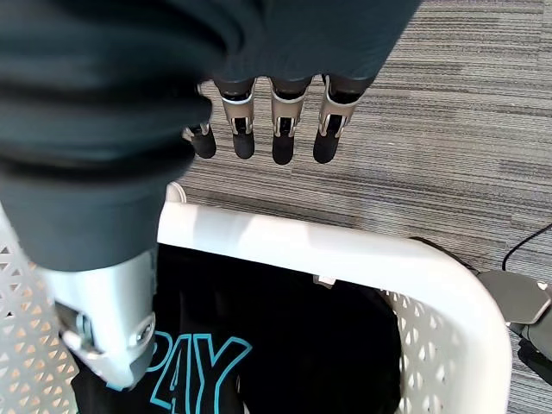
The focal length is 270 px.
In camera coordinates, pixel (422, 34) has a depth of 21 in.
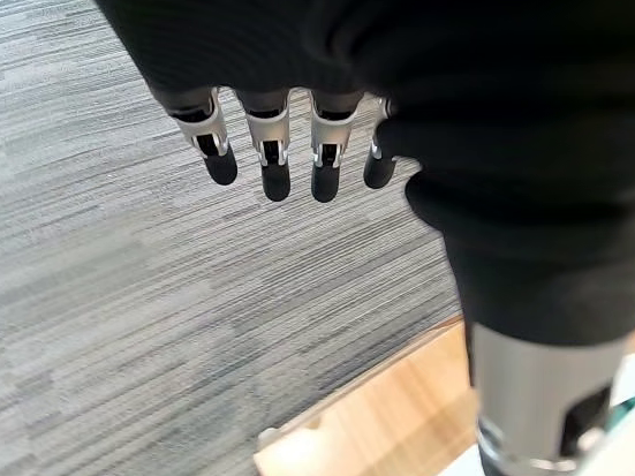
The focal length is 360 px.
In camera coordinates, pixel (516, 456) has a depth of 3 in.
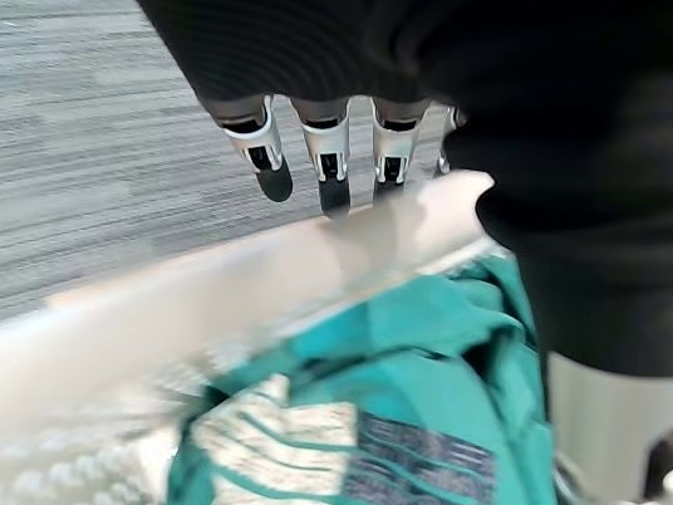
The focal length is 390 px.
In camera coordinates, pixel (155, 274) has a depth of 5 in.
